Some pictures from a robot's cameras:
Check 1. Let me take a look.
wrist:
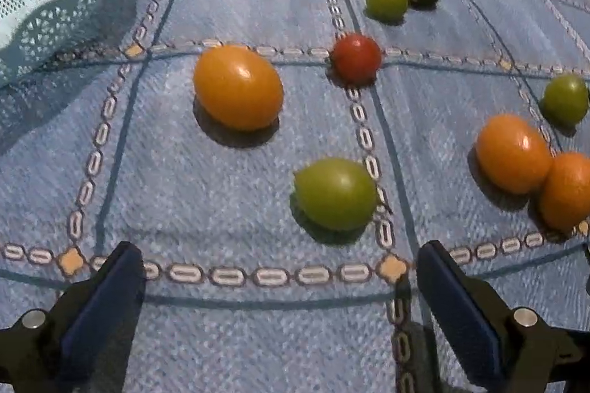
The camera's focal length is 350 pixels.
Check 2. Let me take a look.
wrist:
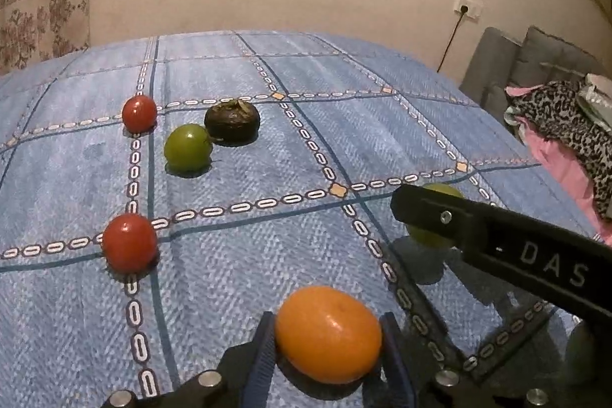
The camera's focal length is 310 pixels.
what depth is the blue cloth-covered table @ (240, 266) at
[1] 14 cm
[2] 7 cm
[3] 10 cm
1
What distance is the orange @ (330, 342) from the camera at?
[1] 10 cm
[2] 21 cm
1
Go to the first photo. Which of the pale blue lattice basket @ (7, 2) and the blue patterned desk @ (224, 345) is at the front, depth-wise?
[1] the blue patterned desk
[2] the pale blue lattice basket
1
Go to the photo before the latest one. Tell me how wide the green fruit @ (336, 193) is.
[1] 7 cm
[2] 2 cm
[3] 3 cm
3
